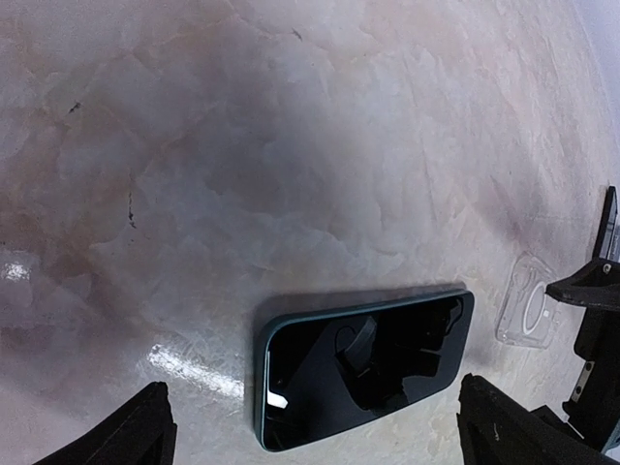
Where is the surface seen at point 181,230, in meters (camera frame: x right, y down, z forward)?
(-0.046, -0.001, 0.117)

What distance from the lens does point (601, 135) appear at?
1.257ft

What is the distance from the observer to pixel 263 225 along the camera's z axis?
13.3 cm

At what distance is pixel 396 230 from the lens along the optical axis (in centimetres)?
16.8

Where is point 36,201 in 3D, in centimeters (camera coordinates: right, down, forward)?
(-9.2, -1.1, 8.9)

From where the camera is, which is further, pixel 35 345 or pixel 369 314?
pixel 369 314

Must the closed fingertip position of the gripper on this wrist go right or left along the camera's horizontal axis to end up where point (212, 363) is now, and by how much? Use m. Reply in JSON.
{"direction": "left", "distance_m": 0.041}

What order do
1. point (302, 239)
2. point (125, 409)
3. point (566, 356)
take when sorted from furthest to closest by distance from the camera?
1. point (566, 356)
2. point (302, 239)
3. point (125, 409)

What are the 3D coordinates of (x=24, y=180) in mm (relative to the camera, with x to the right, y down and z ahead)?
(-96, -18, 86)

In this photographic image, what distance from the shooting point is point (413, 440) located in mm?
210

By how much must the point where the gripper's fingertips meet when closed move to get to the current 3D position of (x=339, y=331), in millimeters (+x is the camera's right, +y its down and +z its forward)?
(11, -7, 53)

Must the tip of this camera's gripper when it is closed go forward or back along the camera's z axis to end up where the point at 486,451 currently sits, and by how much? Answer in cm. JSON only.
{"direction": "back", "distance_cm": 1.8}

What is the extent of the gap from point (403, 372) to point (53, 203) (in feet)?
0.600

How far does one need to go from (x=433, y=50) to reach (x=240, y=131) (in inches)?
4.95

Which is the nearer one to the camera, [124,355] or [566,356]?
[124,355]

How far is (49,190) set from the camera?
0.299 ft

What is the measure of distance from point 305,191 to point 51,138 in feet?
0.329

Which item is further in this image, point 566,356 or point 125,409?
point 566,356

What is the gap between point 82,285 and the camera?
0.101 metres

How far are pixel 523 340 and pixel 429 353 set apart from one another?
17.2cm

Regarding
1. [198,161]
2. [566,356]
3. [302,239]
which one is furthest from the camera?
[566,356]

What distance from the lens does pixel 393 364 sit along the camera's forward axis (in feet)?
0.555

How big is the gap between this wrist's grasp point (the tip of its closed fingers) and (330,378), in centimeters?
5.6

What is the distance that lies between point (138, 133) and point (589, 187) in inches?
19.77

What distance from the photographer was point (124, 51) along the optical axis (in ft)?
0.316

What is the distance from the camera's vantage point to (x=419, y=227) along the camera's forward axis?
177mm

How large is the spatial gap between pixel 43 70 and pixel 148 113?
0.044 metres
